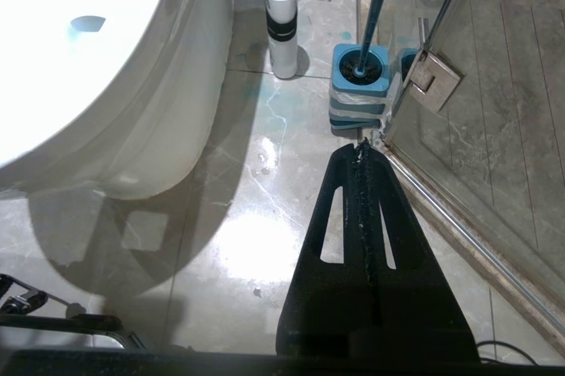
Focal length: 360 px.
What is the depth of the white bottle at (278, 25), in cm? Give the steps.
Real size ≈ 5.4 cm
Opposite edges: (267, 26), (296, 24)
Apparent size = √((296 - 267)² + (26 - 24)²) = 29 px
Distance = focal length · real size / apparent size = 360 · 5.4 / 29 = 67.0 cm
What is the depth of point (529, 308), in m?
0.624
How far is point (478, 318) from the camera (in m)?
0.646
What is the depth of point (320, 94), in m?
0.806
